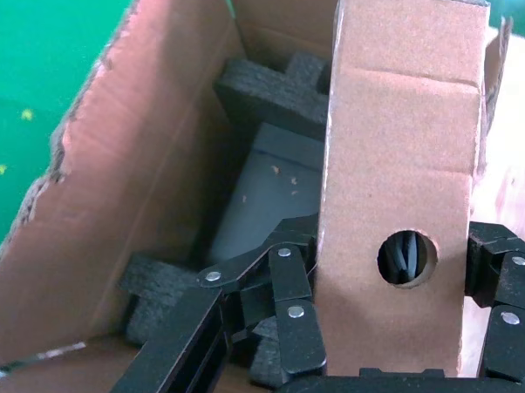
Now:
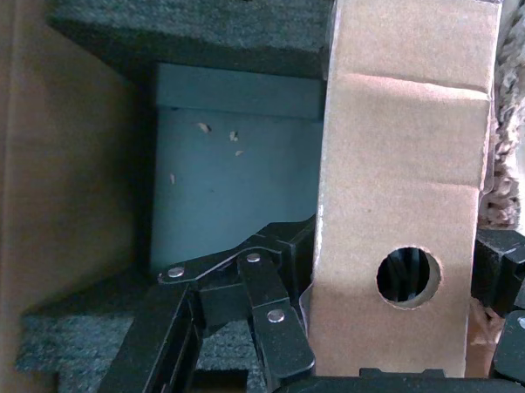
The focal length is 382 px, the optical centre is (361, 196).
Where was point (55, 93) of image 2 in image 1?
[199, 122]
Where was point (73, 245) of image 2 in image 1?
[168, 221]
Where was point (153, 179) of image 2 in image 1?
[230, 195]
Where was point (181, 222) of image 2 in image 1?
[238, 231]
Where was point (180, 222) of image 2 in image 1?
[237, 231]
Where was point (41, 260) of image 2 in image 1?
[151, 221]
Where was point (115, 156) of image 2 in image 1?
[211, 173]
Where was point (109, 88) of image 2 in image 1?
[225, 128]
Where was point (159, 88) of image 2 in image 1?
[257, 136]
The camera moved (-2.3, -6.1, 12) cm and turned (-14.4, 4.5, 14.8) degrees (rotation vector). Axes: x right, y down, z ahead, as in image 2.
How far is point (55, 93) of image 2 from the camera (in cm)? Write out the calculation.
In image 1: (199, 122)
Lens distortion: small
Without the rotation = (199, 122) rotated by (14.4, -4.5, -14.8) degrees = (121, 66)
Shift in x = 121 − 55 = 66 px
Pixels from centre = 121 − 361 = -240 px
Depth = (focal length × move right − pixels from centre × move ahead) / shift = (382 × (-2.3) − (-240) × 12) / 66 = (-878.6 − (-2880)) / 66 = 2001.4 / 66 = 30.3 cm
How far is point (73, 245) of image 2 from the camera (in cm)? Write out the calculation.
In image 1: (168, 221)
Lens distortion: small
Without the rotation = (168, 221) rotated by (14.4, -4.5, -14.8) degrees = (130, 179)
Shift in y = 179 − 245 = -66 px
Pixels from centre = 179 − 196 = -17 px
Depth = (focal length × move down − pixels from centre × move ahead) / shift = (382 × (-6.1) − (-17) × 12) / (-66) = (-2330.2 − (-204)) / (-66) = -2126.2 / (-66) = 32.2 cm
